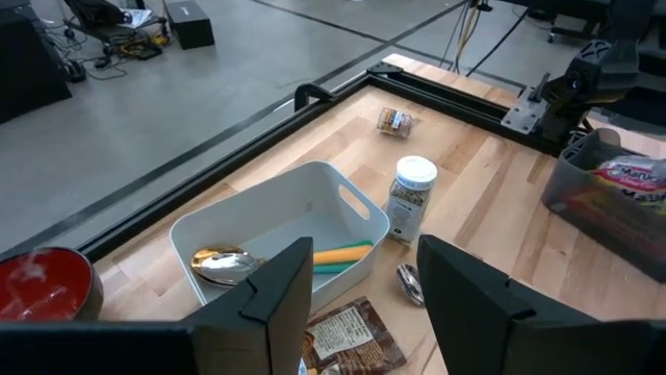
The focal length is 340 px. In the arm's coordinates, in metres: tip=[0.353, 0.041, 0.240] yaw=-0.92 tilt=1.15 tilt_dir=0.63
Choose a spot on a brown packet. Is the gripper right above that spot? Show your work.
Brown packet: pixel (350, 347)
Going straight down, the gripper lands: below the image
Offset right in the image: about 0.015 m
Offset up in the image: about 0.064 m
Image right, in the arm's axes = (cos(yaw), sin(yaw)) = (cos(-0.92), sin(-0.92)) = (0.606, -0.796)
Image up, in the arm's axes = (-sin(yaw), cos(yaw)) = (0.796, 0.606)
Move = offset right * image right + offset up * image up = 0.015 * (0.606, -0.796) + 0.064 * (0.796, 0.606) = (0.060, 0.027) m
New position = tip + move = (0.353, 0.041) + (0.060, 0.027) = (0.413, 0.068) m
Length of the move = sqrt(0.060^2 + 0.027^2) = 0.066 m
Lined up (within 0.02 m)? 0.066 >= 0.02, so no
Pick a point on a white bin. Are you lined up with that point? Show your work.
White bin: pixel (292, 207)
Going straight down, the gripper lands: below the image
Offset right in the image: about -0.056 m
Offset up in the image: about 0.231 m
Image right, in the arm's axes = (cos(yaw), sin(yaw)) = (cos(-0.92), sin(-0.92)) = (0.606, -0.796)
Image up, in the arm's axes = (-sin(yaw), cos(yaw)) = (0.796, 0.606)
Move = offset right * image right + offset up * image up = -0.056 * (0.606, -0.796) + 0.231 * (0.796, 0.606) = (0.150, 0.185) m
New position = tip + move = (0.353, 0.041) + (0.150, 0.185) = (0.503, 0.226) m
Length of the move = sqrt(0.150^2 + 0.185^2) = 0.238 m
Lined up (within 0.02 m)? 0.238 >= 0.02, so no
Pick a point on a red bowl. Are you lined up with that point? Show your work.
Red bowl: pixel (49, 279)
Going straight down, the gripper lands: below the image
Offset right in the image: about -0.281 m
Offset up in the image: about 0.107 m
Image right, in the arm's axes = (cos(yaw), sin(yaw)) = (cos(-0.92), sin(-0.92)) = (0.606, -0.796)
Image up, in the arm's axes = (-sin(yaw), cos(yaw)) = (0.796, 0.606)
Move = offset right * image right + offset up * image up = -0.281 * (0.606, -0.796) + 0.107 * (0.796, 0.606) = (-0.085, 0.289) m
New position = tip + move = (0.353, 0.041) + (-0.085, 0.289) = (0.268, 0.330) m
Length of the move = sqrt((-0.085)^2 + 0.289^2) = 0.301 m
Lined up (within 0.02 m)? 0.301 >= 0.02, so no
